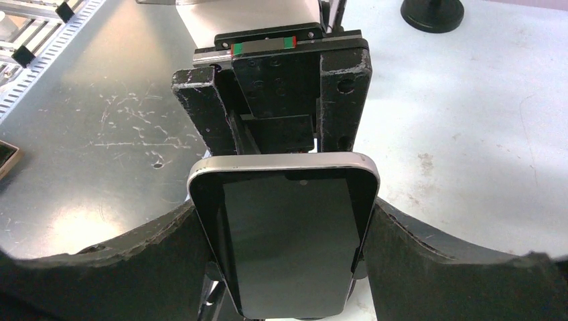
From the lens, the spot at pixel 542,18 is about 534 mm away.
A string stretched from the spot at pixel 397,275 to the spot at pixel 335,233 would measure 34 mm.
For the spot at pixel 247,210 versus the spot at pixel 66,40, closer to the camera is the spot at pixel 247,210.
